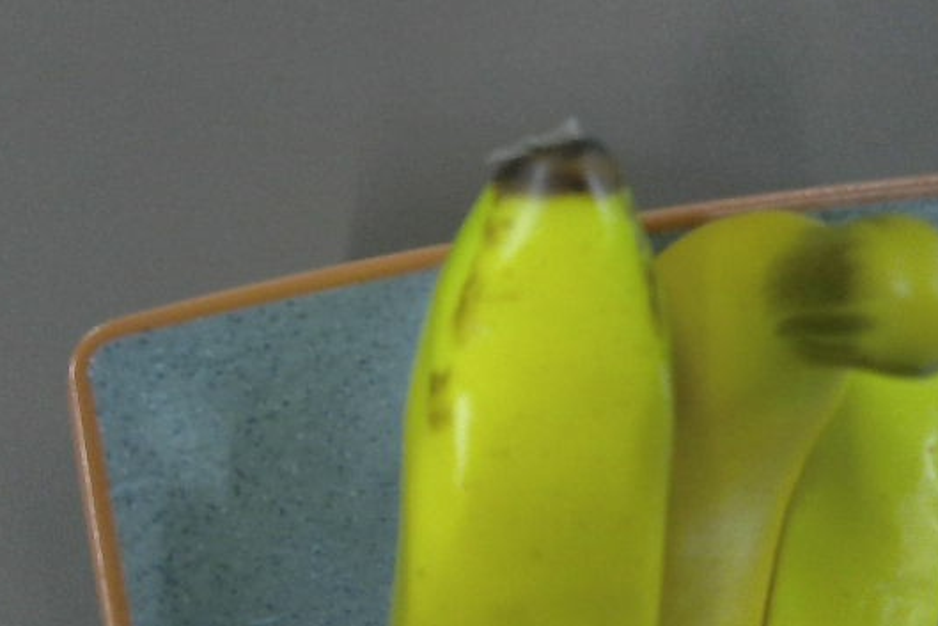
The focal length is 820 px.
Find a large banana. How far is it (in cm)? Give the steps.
Location: (539, 401)
Edges: (405, 440), (666, 458)
Apparent size = sqrt((666 - 405)^2 + (458 - 440)^2) = 262 px
Physical size: about 3.8 cm
Depth = focal length * physical size / apparent size = 820 * 3.8 / 262 = 11.9 cm
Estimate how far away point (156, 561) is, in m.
0.145
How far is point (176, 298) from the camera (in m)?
0.201
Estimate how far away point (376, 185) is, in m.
0.206
